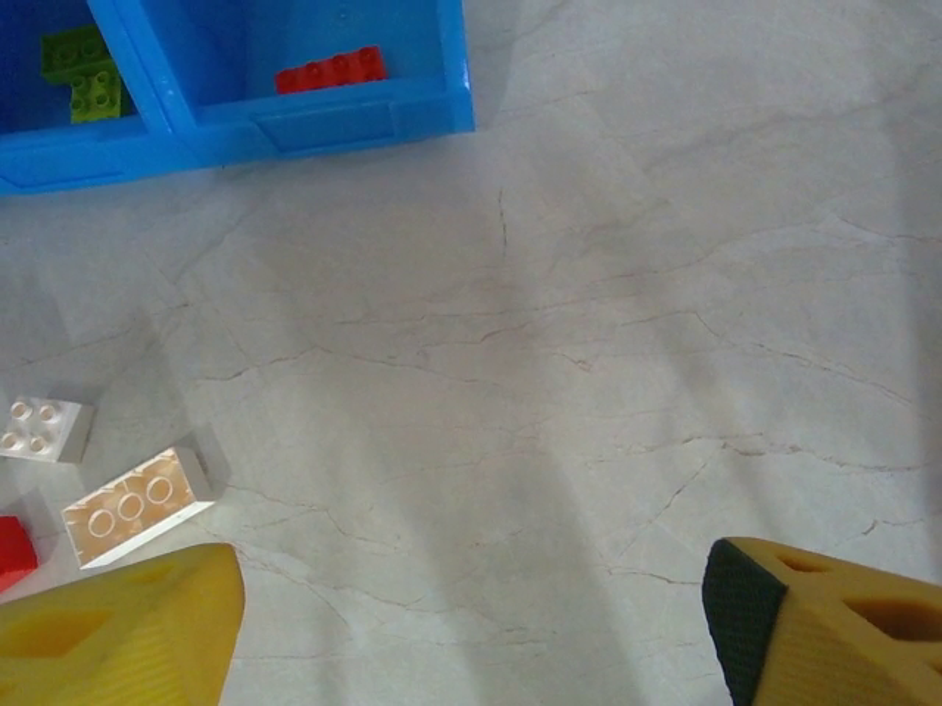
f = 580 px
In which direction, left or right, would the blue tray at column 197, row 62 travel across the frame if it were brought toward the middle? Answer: right
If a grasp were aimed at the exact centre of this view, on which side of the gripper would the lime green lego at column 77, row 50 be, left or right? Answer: left
